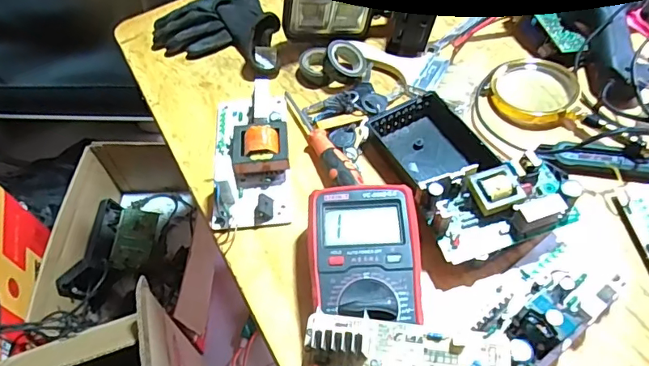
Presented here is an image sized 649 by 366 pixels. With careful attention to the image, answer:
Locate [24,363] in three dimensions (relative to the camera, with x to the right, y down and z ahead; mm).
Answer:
(-405, 243, 660)

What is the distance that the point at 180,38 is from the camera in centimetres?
61.3

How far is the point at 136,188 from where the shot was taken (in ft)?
3.720

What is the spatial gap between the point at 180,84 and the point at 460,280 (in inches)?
15.41

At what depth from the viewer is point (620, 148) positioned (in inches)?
18.75

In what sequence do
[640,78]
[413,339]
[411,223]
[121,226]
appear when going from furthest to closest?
[121,226] > [640,78] > [411,223] > [413,339]

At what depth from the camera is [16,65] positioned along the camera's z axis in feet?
3.227

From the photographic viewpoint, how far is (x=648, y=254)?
42.0cm

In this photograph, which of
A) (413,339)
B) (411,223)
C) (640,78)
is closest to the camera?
(413,339)

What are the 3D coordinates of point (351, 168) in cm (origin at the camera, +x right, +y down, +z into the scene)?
(2.6, -1.4, 47.2)

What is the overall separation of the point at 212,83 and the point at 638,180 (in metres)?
0.462

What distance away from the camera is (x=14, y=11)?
0.935m

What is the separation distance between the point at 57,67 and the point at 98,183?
9.75 inches

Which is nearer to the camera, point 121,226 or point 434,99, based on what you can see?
point 434,99

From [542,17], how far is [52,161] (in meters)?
1.095

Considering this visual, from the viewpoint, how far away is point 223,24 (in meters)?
0.621

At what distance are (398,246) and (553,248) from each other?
0.480ft

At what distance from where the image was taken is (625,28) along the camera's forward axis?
0.530m

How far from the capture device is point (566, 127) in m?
0.512

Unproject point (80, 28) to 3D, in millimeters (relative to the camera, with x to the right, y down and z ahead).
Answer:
(-478, -302, 958)

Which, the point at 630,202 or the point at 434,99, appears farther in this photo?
the point at 434,99

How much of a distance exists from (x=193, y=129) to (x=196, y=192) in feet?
0.284

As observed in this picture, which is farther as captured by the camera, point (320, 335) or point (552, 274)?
point (552, 274)
